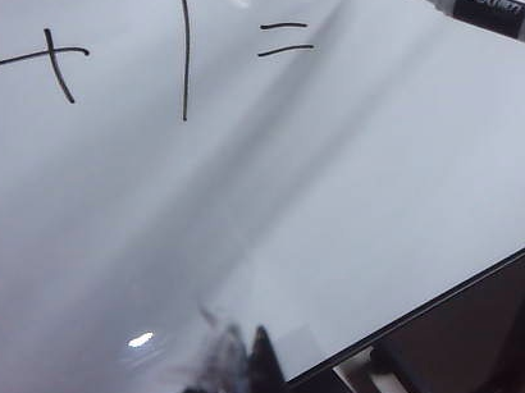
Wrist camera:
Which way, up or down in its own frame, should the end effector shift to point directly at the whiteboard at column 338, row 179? down
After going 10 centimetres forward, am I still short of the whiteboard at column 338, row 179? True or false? True
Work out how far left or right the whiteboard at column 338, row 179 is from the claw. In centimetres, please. right: 3.0
